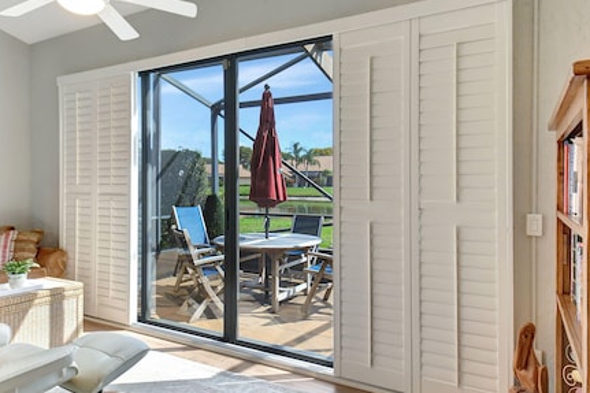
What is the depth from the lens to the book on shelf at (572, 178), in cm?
160.0
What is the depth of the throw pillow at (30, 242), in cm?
420.7
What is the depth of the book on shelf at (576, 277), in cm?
168.5
